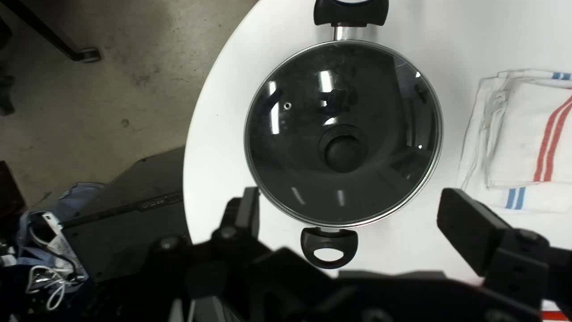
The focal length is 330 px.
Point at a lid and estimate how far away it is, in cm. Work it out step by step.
Position in the image: (299, 170)
Edges: (245, 133), (442, 133)
Size in the image = 442 - 245 = 197 px
Physical size ≈ 24.6 cm
Depth = focal length · physical size / size in the image = 330 · 24.6 / 197 = 41.2 cm
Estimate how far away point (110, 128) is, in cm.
135.4
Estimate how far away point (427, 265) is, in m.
0.604
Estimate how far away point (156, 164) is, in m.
1.224
